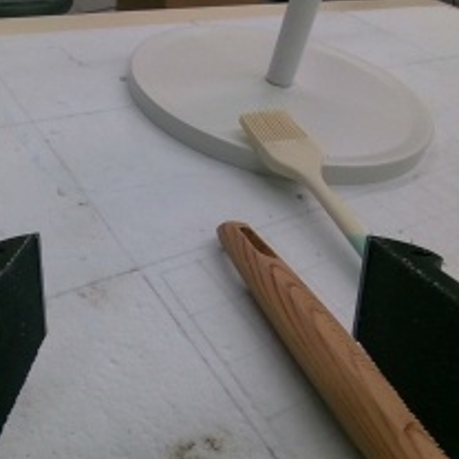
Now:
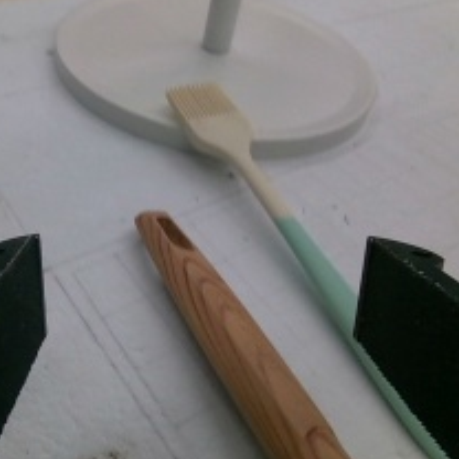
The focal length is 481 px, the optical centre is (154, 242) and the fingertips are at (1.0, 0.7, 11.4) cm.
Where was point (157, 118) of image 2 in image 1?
[231, 140]
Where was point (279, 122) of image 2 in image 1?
[345, 151]
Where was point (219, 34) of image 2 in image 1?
[283, 69]
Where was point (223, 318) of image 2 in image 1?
[314, 320]
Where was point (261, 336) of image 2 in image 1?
[349, 337]
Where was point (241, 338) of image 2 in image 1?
[332, 338]
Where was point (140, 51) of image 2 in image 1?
[209, 81]
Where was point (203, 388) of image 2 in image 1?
[291, 386]
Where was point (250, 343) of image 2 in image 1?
[341, 342]
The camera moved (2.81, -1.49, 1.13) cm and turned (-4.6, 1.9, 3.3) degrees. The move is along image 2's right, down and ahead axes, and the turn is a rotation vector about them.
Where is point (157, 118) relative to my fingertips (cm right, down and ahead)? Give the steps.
Same point in image 1: (231, 140)
Lens distortion: small
With the camera's turn undone = (231, 140) rotated by (4.6, -1.9, -3.3) degrees = (209, 96)
Shift in x = 209 - 157 = 52 px
Pixels from centre = 209 - 154 = 55 px
Depth = (focal length · move right - pixels from centre · move ahead) / shift = (481 · 2.81 - 55 · 1.13) / 52 = (1351.61 - 62.15) / 52 = 1289.46 / 52 = 24.8 cm
Right of the camera = (x - centre x) · depth / focal length = (157 - 154) · 24.8 / 481 = 0.2 cm
Down from the camera = (y - centre y) · depth / focal length = (118 - 242) · 24.8 / 481 = -6.4 cm
From the fingertips = (right, down, depth) - fingertips = (0.2, -6.4, 24.8) - (1.0, 0.7, 11.4) = (-0.8, -7.1, 13.4) cm
Between the fingers? no
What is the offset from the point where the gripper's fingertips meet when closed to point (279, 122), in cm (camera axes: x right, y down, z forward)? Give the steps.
Same point in image 1: (345, 151)
Lens distortion: small
With the camera's turn undone = (345, 151) rotated by (4.6, -1.9, -3.3) degrees = (324, 101)
Shift in x = 324 - 279 = 45 px
Pixels from centre = 324 - 154 = 170 px
Depth = (focal length · move right - pixels from centre · move ahead) / shift = (481 · 2.81 - 170 · 1.13) / 45 = (1351.61 - 192.1) / 45 = 1159.51 / 45 = 25.8 cm
Right of the camera = (x - centre x) · depth / focal length = (279 - 154) · 25.8 / 481 = 6.7 cm
Down from the camera = (y - centre y) · depth / focal length = (122 - 242) · 25.8 / 481 = -6.4 cm
From the fingertips = (right, down, depth) - fingertips = (6.7, -6.4, 25.8) - (1.0, 0.7, 11.4) = (5.7, -7.1, 14.4) cm
Between the fingers? no
